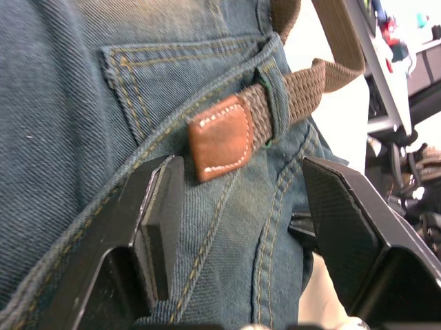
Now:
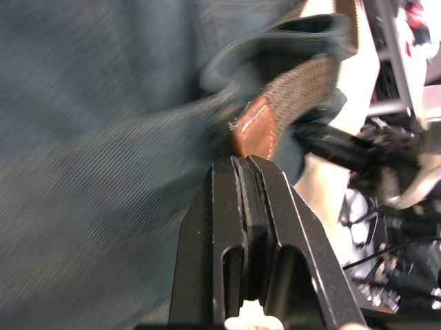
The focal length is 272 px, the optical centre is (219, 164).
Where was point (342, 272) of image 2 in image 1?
on the gripper
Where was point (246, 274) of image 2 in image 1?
on the gripper
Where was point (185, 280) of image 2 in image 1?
on the gripper
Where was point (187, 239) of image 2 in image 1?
on the gripper
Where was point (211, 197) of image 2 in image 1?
on the gripper
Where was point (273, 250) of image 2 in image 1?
on the gripper
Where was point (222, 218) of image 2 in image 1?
on the gripper
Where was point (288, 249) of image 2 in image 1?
on the gripper
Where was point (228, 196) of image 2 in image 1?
on the gripper
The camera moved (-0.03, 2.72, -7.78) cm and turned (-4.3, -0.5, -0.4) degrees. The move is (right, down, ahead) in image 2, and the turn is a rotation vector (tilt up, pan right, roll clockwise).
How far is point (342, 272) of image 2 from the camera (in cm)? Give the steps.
Match in image 1: it moves with the camera, so can't triangulate
Depth by eye ≈ 5.6 cm
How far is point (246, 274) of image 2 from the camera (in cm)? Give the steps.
Match in image 1: it moves with the camera, so can't triangulate
Depth by eye ≈ 6.2 cm
